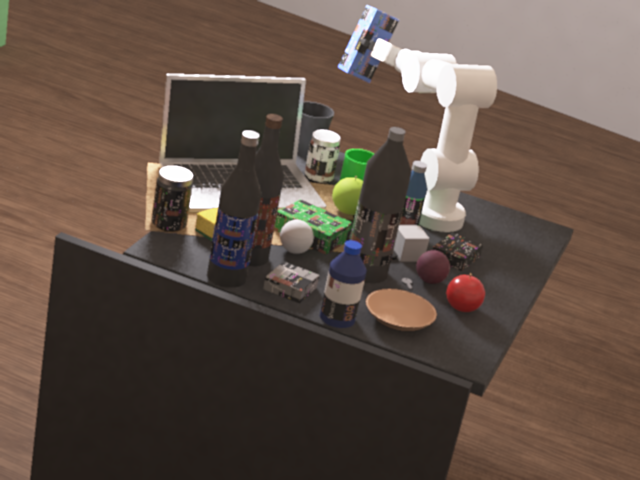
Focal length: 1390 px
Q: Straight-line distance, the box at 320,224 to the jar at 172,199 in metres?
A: 0.31 metres
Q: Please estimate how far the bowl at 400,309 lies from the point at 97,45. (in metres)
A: 2.97 metres
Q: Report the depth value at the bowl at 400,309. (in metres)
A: 2.66 metres
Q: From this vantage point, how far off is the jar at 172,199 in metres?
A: 2.73 metres
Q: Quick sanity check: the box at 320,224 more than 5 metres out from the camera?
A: no
